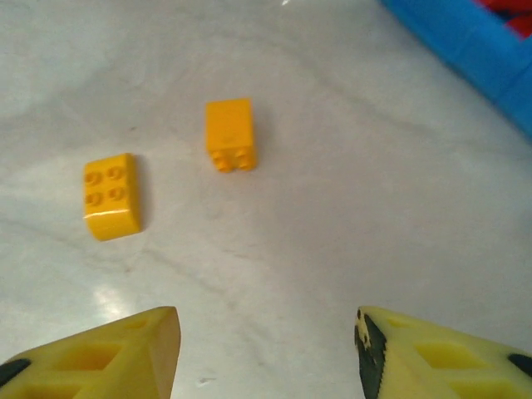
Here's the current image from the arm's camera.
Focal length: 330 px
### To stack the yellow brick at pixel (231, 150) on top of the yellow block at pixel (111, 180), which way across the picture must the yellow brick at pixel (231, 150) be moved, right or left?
Left

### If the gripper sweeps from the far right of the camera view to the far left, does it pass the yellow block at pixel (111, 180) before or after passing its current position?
After

